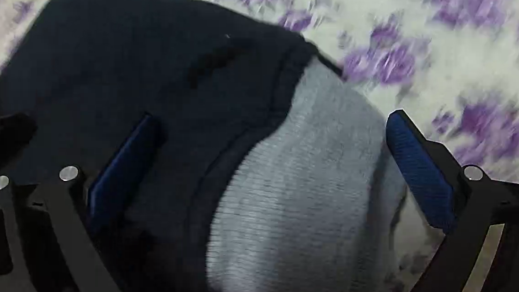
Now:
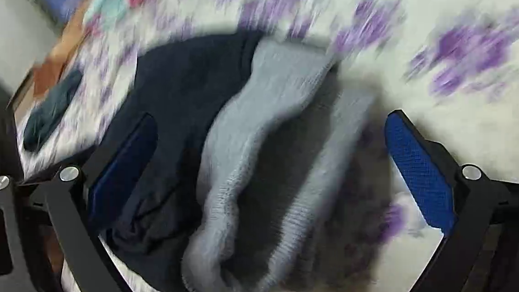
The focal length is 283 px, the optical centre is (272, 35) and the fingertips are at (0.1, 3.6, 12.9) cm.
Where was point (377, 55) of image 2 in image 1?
[397, 101]
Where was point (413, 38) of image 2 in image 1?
[436, 95]
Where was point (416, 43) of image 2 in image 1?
[439, 102]
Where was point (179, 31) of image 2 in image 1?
out of view
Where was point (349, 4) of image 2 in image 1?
[363, 23]
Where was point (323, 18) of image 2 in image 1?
[327, 27]
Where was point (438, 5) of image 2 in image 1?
[466, 69]
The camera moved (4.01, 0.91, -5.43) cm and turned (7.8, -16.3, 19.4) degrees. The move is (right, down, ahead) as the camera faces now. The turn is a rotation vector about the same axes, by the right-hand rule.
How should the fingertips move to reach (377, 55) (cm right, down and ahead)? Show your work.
Same point in image 1: (397, 101)
Lens distortion: large, but it mostly cancels out here
Without the rotation = (397, 101) rotated by (-7.8, 16.3, -19.4) degrees = (544, 88)
Shift in x = 544 - 377 = 167 px
Pixels from centre = 544 - 272 = 272 px
Depth = (focal length · move right - pixels from centre · move ahead) / shift = (283 · 4.01 - 272 · (-5.43)) / 167 = (1134.83 - (-1476.96)) / 167 = 2611.79 / 167 = 15.6 cm
Right of the camera ≈ 6.1 cm
Down from the camera ≈ 1.2 cm
From the fingertips = (right, down, depth) - fingertips = (6.1, 1.2, 15.6) - (0.1, 3.6, 12.9) = (6.0, -2.4, 2.7) cm
Between the fingers? no
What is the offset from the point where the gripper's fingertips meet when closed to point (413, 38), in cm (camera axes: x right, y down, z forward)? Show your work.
Same point in image 1: (436, 95)
Lens distortion: too large to triangulate
Depth ≈ 14.0 cm
Right of the camera ≈ 7.7 cm
Down from the camera ≈ 0.2 cm
From the fingertips = (right, down, depth) - fingertips = (7.7, 0.2, 14.0) - (0.1, 3.6, 12.9) = (7.6, -3.4, 1.1) cm
Between the fingers? no
